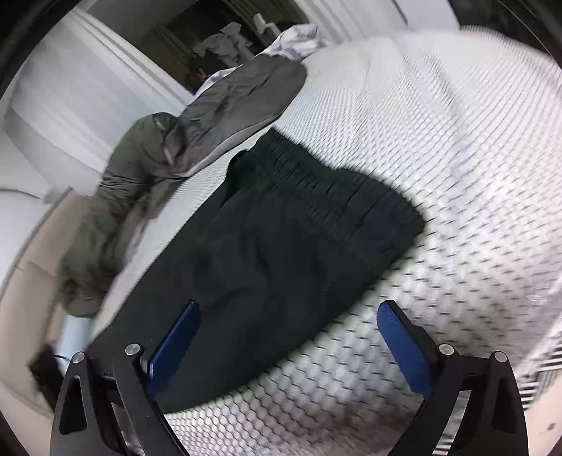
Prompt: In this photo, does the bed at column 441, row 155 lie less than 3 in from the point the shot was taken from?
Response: nope

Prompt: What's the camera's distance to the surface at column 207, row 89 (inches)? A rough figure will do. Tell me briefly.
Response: 32 in from the camera.

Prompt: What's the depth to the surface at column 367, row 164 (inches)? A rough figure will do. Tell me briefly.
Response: About 7 in.

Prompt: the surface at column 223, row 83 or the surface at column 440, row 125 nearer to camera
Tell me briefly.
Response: The surface at column 440, row 125, it seems.

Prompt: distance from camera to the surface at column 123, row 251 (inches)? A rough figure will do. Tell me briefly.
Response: Approximately 27 in.

